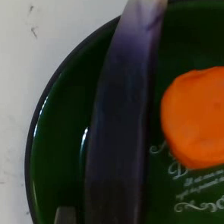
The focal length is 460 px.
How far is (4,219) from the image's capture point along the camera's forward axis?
335mm

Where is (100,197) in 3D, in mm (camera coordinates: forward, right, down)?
(284, -7, 53)

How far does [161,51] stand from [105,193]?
0.112 meters

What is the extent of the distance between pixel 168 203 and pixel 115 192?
5.3 centimetres

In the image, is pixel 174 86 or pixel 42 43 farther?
pixel 42 43

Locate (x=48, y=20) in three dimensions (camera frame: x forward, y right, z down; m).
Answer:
(0.361, -0.050, -0.071)

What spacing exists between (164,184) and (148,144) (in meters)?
0.048

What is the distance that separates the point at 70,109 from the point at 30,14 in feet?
0.294

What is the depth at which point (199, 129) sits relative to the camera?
0.898 ft

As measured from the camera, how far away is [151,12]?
283mm

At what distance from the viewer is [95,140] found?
28.7cm

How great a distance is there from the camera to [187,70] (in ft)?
1.082

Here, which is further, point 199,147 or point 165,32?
point 165,32

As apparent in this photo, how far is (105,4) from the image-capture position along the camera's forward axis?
0.355 metres

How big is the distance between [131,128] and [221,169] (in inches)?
3.06

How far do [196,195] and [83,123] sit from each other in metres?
0.094

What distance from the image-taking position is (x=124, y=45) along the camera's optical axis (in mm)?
285

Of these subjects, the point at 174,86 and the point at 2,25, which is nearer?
the point at 174,86

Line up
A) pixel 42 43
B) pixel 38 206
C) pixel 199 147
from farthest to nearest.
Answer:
pixel 42 43, pixel 38 206, pixel 199 147

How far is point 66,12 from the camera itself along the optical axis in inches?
14.14

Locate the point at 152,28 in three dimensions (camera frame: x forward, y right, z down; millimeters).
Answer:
(284, 24, -51)

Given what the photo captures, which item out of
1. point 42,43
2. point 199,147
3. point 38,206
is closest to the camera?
point 199,147

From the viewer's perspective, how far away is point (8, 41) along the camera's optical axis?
1.190 ft
